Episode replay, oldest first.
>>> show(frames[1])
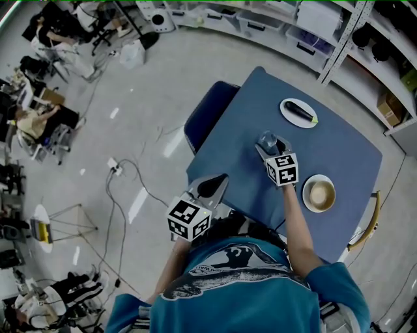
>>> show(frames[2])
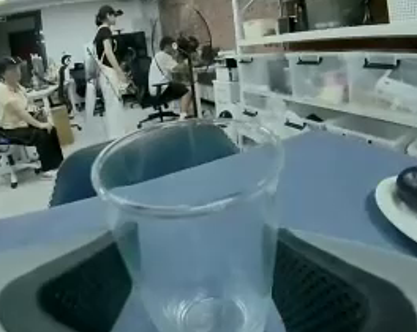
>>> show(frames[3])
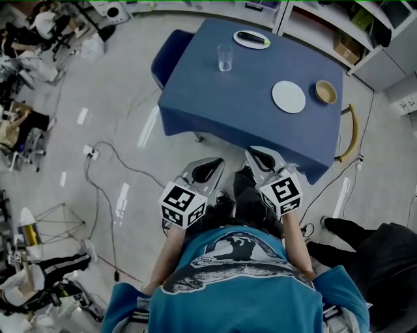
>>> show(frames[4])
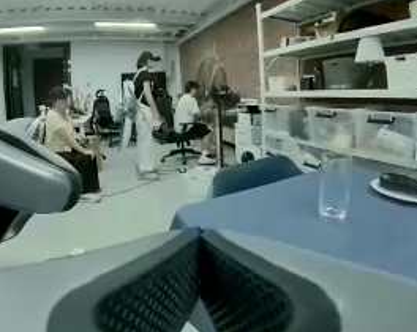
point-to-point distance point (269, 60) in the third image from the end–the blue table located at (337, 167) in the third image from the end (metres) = 1.50
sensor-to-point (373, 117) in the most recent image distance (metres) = 1.29
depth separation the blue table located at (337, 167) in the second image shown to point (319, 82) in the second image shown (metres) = 0.97
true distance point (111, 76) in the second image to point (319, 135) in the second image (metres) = 2.49
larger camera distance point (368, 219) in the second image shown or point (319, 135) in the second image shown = point (319, 135) in the second image shown
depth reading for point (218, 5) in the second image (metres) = 2.96
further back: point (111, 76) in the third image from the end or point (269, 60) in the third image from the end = point (111, 76) in the third image from the end
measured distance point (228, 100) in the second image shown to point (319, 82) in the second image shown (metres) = 1.34
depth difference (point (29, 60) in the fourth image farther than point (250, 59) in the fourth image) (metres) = 0.85
